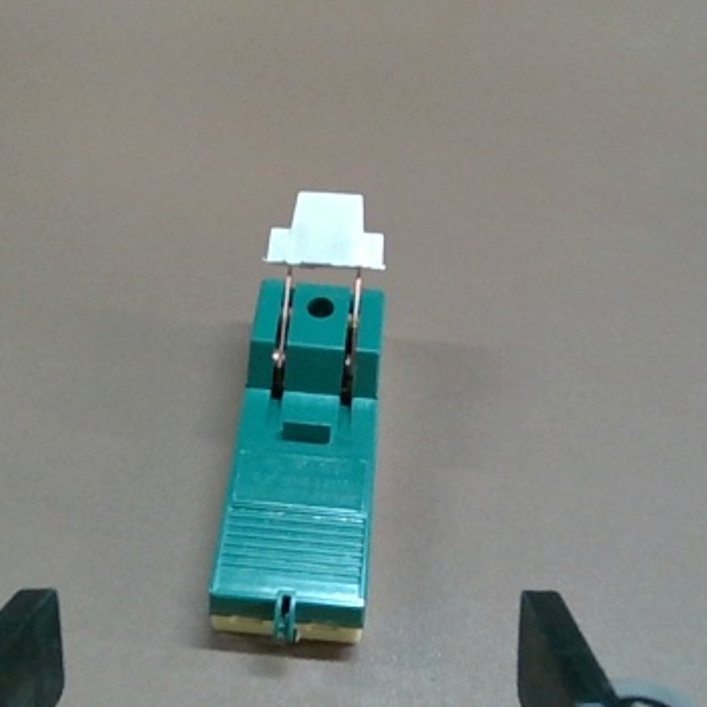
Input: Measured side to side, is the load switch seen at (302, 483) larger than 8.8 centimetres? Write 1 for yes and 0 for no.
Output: 0
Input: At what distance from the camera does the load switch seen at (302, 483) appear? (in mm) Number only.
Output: 228
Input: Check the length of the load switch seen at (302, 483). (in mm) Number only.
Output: 140
